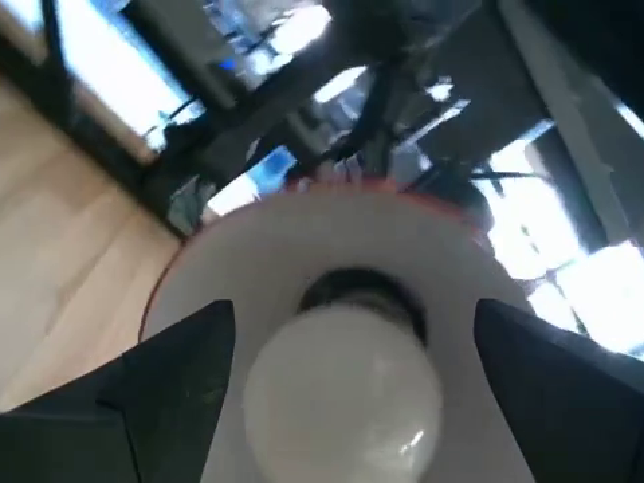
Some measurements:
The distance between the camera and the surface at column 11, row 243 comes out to 15.0 inches.
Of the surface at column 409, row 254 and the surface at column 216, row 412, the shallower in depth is the surface at column 216, row 412.
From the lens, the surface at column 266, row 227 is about 5.1 inches away.
